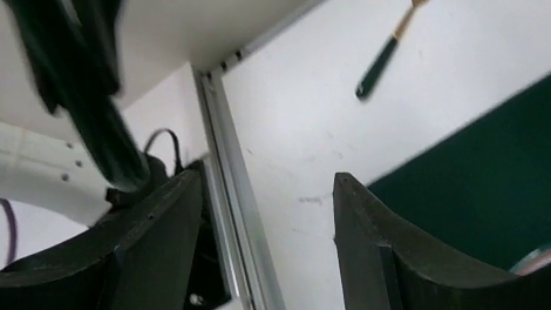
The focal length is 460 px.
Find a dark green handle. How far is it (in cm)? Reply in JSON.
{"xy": [373, 74], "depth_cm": 52.6}
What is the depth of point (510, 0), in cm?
47.9
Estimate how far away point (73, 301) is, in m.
0.063
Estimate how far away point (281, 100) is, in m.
0.595
